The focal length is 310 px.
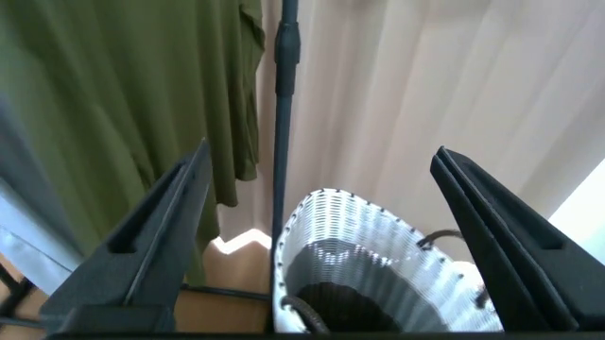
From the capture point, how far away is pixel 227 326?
2.965 feet

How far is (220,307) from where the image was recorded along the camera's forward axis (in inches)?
36.96

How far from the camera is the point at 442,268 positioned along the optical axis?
1.996ft

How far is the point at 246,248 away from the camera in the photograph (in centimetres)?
108.5

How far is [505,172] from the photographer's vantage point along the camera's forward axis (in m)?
0.811
